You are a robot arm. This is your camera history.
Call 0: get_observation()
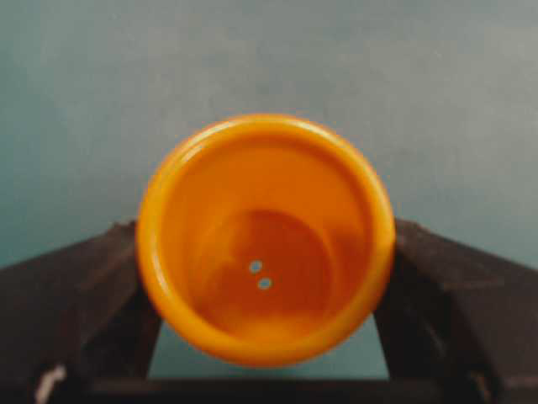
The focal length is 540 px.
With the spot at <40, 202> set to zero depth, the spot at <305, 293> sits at -7.1cm.
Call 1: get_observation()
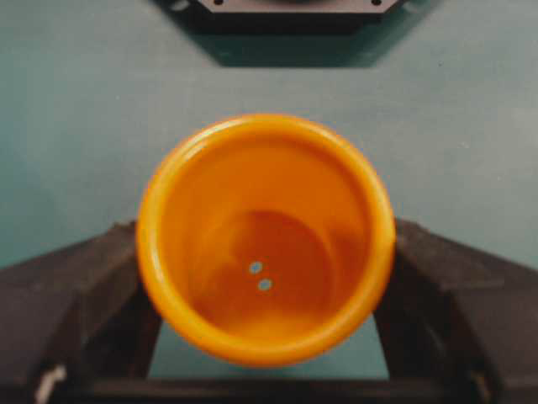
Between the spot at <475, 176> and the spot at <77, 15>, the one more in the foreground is the spot at <475, 176>.
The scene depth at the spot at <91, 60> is 25.3cm.
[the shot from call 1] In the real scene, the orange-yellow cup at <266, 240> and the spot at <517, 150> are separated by 13.5cm, point to point.
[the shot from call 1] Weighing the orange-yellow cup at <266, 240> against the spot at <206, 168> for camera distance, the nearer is the spot at <206, 168>.
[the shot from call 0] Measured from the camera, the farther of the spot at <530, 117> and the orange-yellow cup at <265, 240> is the spot at <530, 117>.
